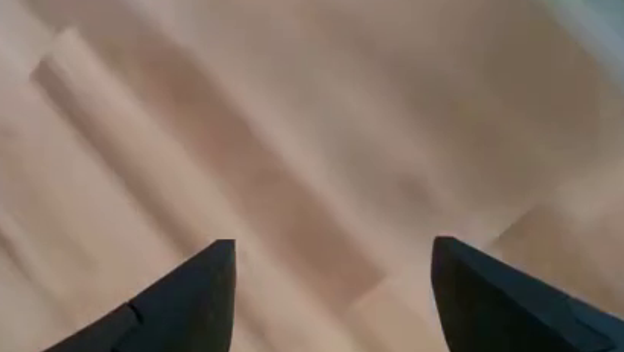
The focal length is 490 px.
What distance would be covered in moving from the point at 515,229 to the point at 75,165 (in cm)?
25.4

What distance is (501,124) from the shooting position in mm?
241

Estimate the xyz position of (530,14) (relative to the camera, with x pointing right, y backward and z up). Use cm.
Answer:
(10.1, -23.3, 7.5)

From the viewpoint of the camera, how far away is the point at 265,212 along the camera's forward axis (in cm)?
27.4

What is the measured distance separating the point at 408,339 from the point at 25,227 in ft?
0.816

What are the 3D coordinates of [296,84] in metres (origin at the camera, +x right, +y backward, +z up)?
(-0.009, -0.262, 0.048)

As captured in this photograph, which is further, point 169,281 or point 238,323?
point 238,323

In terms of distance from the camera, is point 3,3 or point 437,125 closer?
point 437,125

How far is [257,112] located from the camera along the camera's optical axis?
268 mm

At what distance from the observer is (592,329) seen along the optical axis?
6.6 centimetres

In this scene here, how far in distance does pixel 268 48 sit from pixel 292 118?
0.040m

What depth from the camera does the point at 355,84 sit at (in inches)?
10.03

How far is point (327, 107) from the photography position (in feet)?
0.851

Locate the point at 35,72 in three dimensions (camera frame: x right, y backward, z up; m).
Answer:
(-0.172, -0.297, 0.064)

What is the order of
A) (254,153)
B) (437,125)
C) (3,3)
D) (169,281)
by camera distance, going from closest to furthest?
(169,281), (437,125), (254,153), (3,3)

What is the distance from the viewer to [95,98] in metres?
0.290

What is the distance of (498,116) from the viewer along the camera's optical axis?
241 millimetres

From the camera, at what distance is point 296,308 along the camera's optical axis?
276 mm

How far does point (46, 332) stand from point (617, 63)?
1.185 feet

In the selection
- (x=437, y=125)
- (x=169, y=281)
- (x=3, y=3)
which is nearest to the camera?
(x=169, y=281)

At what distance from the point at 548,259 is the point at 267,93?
0.540 feet

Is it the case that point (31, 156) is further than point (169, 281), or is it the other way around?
point (31, 156)

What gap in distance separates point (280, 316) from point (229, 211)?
0.066 metres
